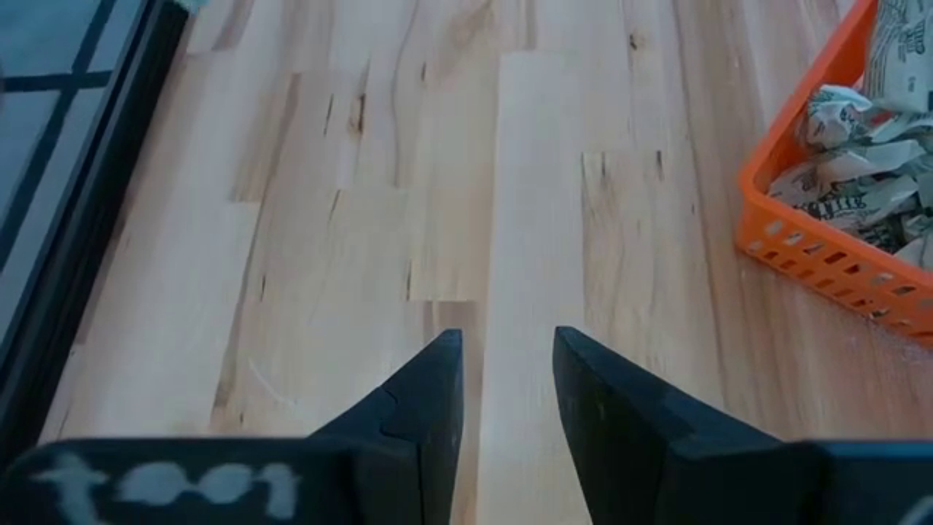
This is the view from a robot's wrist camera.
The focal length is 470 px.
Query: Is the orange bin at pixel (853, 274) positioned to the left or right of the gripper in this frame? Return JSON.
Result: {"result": "right"}
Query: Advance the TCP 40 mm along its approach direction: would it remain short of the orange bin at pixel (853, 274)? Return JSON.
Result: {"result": true}
